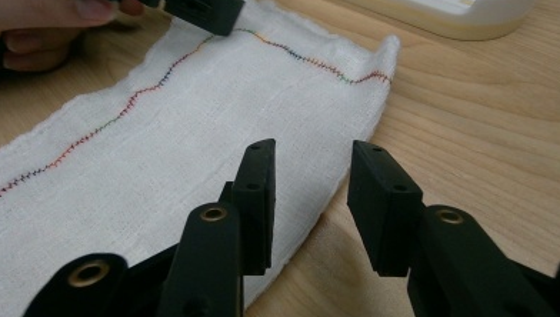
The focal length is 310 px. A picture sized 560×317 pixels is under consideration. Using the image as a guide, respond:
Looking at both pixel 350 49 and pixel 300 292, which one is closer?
pixel 300 292

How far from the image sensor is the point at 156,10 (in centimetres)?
22.8

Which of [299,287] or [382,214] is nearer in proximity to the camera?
[382,214]

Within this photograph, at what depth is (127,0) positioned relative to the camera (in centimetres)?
19.5

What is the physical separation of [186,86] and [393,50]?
0.111m

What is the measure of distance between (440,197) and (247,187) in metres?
0.088

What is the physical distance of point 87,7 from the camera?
0.525 ft

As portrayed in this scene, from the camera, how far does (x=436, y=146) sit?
0.448 feet

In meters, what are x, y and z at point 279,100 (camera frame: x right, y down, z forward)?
(0.000, -0.029, 0.153)

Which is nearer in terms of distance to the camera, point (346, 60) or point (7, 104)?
point (346, 60)

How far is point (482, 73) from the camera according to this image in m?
0.157

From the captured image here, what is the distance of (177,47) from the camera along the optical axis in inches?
7.46

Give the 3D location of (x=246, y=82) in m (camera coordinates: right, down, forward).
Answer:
(-0.018, -0.040, 0.164)

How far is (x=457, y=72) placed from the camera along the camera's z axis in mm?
160

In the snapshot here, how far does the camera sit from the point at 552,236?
0.109 meters

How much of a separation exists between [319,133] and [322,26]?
9.3cm

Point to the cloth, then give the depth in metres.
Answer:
(222,113), 0.159 metres

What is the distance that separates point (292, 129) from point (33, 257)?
0.396 ft
